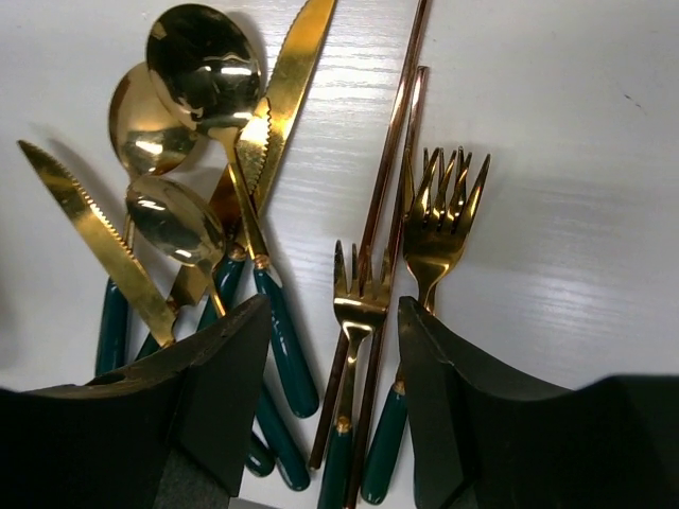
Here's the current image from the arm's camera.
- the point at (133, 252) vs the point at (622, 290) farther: point at (133, 252)
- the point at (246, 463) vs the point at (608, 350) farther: point at (246, 463)
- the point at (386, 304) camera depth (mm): 174
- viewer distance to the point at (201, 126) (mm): 158
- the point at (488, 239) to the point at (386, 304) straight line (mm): 49
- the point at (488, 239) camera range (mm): 161
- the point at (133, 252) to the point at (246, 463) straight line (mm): 121
